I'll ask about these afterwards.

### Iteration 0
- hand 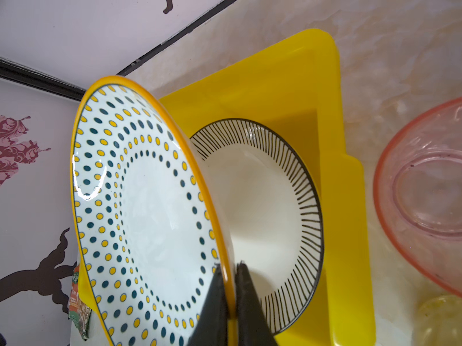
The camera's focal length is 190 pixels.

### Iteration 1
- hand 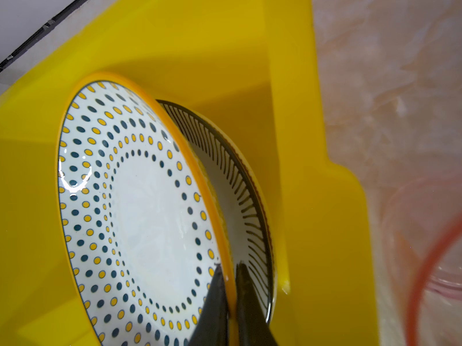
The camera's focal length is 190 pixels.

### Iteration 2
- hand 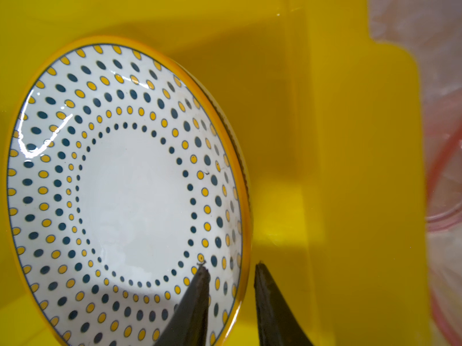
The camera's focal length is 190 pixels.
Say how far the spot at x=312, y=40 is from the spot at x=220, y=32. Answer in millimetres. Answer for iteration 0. Straight line: 223 mm.
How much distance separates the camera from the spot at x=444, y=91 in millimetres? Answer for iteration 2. I'd estimate 108 mm.
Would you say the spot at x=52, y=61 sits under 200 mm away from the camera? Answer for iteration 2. Yes.
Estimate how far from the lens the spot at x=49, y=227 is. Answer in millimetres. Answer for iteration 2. I'd say 170 mm.
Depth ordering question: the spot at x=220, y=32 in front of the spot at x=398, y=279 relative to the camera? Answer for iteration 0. No.
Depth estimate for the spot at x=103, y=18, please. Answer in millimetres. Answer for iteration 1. I'd say 94 mm.
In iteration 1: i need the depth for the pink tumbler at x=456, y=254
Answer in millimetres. I'd estimate 109 mm.
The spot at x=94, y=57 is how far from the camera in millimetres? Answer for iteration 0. Depth: 481 mm.
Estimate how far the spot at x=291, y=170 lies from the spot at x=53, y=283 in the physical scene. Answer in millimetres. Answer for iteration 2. That's roughly 208 mm.
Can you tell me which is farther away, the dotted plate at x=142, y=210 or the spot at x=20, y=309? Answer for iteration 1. The spot at x=20, y=309 sits farther back.
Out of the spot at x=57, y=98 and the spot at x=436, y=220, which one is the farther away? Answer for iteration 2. The spot at x=57, y=98 is the more distant one.
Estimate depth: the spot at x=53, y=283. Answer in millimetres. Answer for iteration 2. Estimated at 162 mm.
